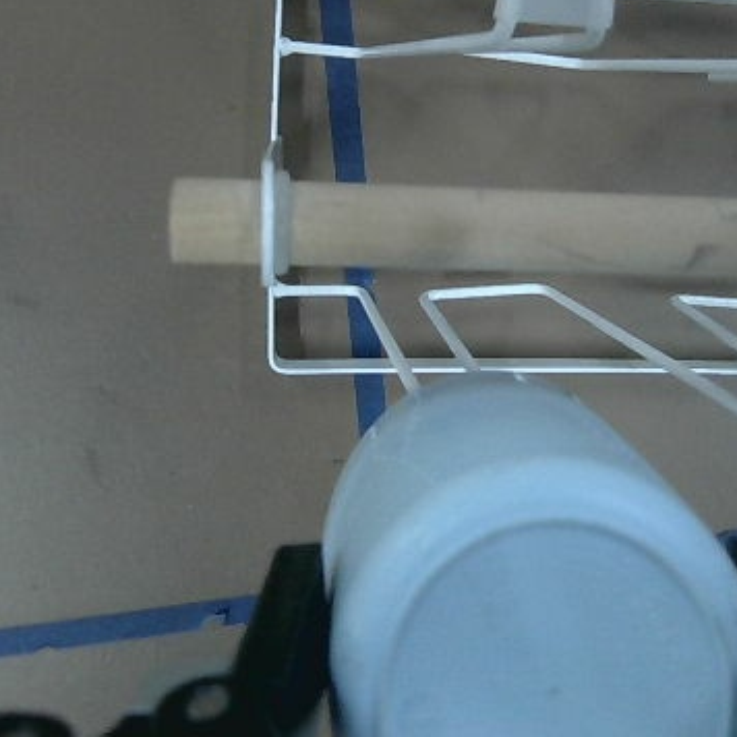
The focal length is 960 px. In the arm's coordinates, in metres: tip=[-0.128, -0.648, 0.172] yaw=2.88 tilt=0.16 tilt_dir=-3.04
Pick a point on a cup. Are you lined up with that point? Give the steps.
Cup: pixel (539, 572)
Going straight down, the gripper lands at: (522, 586)
Gap right in the picture: about -0.005 m
Gap up in the picture: about 0.016 m
Picture right, in the arm's axes = (cos(yaw), sin(yaw)) = (cos(2.88), sin(2.88)) = (-0.966, 0.259)
Picture up, in the arm's axes = (-sin(yaw), cos(yaw)) = (-0.259, -0.966)
Move = gap right * picture right + gap up * picture up = -0.005 * (-0.966, 0.259) + 0.016 * (-0.259, -0.966) = (0.001, -0.017) m
Target = tip + move = (-0.128, -0.648) + (0.001, -0.017) = (-0.127, -0.665) m
Distance to move = sqrt(0.001^2 + (-0.017)^2) = 0.017 m
Lined up (within 0.02 m)? 0.017 < 0.02, so yes
